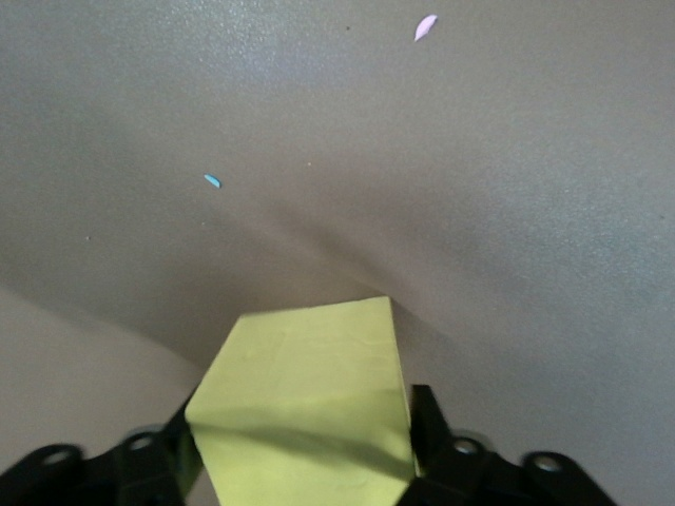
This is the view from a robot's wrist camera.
nearer to lens (the yellow cube at pixel [309, 405] / the point at [555, 373]) - The yellow cube at pixel [309, 405]
nearer to lens (the point at [448, 242] / the point at [240, 490]) - The point at [240, 490]
nearer to lens (the point at [404, 259] / the point at [288, 450]) - The point at [288, 450]
depth reading for the point at [154, 143] - 0.153 meters
the point at [475, 350] depth (from camera) - 0.173 meters
the point at [154, 143]–the yellow cube at pixel [309, 405] distance - 0.111 meters
